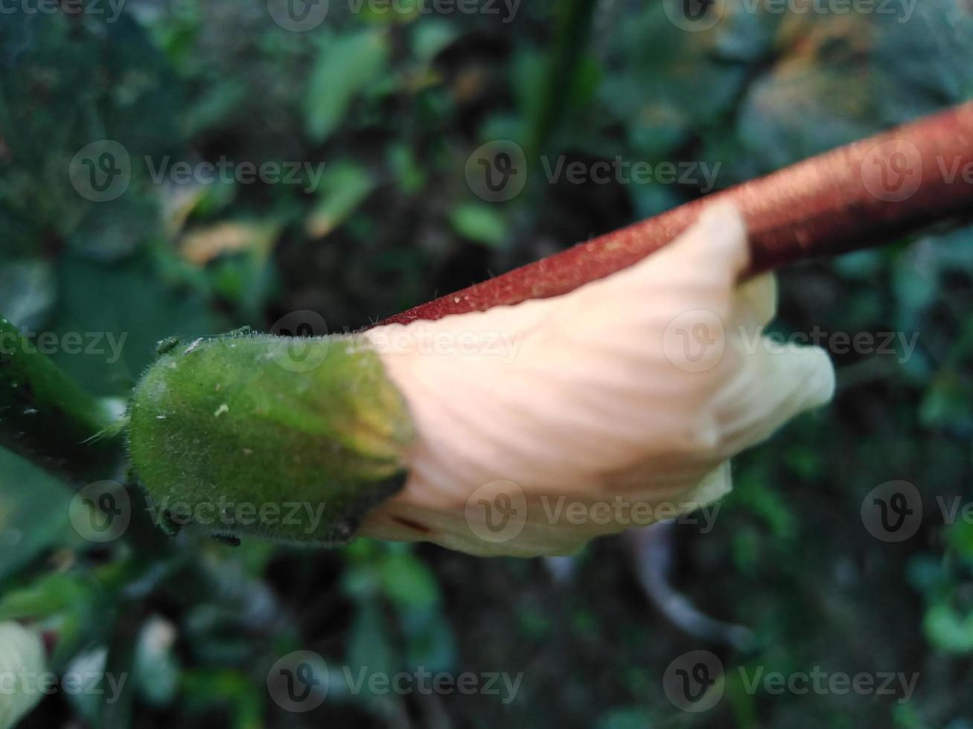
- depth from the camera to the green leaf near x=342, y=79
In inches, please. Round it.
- It's 10 inches away.
